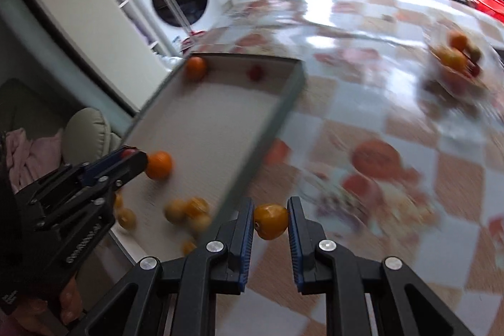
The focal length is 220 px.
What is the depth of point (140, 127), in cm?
29.5
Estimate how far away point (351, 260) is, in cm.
6.6
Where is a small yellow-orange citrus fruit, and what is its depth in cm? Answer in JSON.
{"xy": [271, 221], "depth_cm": 10.6}
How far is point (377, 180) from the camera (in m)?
0.19
